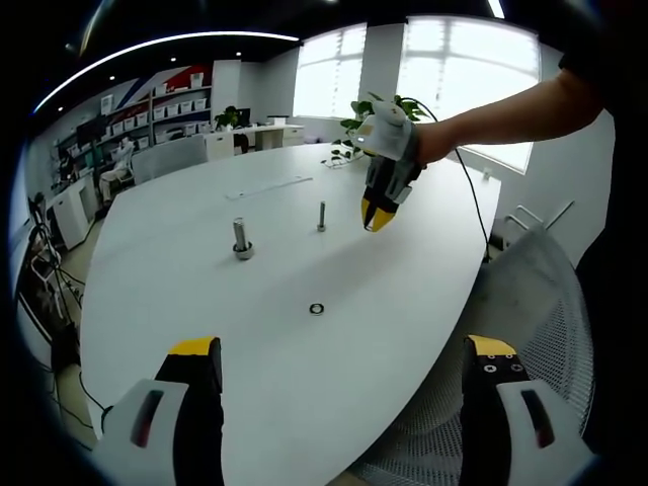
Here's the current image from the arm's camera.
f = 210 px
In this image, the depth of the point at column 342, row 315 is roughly 264 mm.
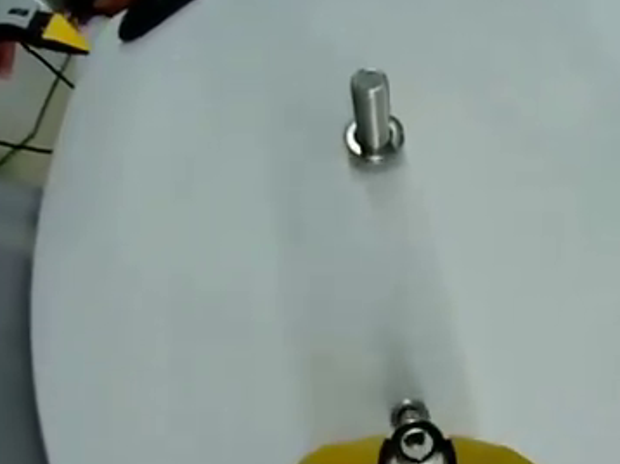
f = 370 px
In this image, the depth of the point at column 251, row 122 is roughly 263 mm.
